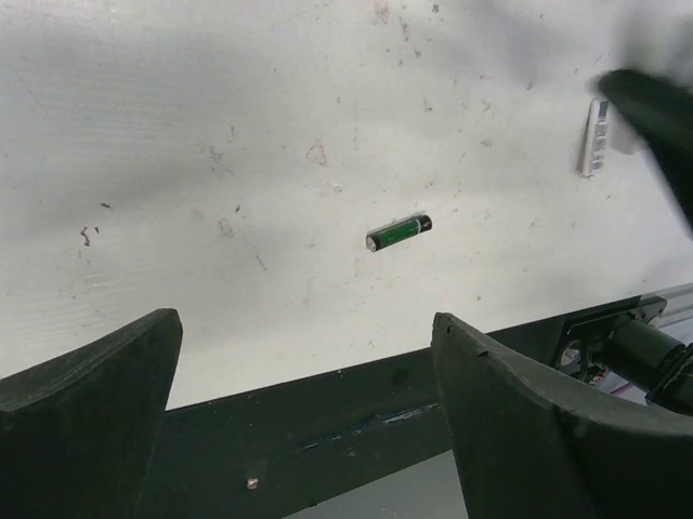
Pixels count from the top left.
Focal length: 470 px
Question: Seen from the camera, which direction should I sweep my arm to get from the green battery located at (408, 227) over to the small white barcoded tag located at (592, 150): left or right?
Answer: right

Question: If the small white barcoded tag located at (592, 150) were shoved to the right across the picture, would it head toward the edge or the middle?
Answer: the edge

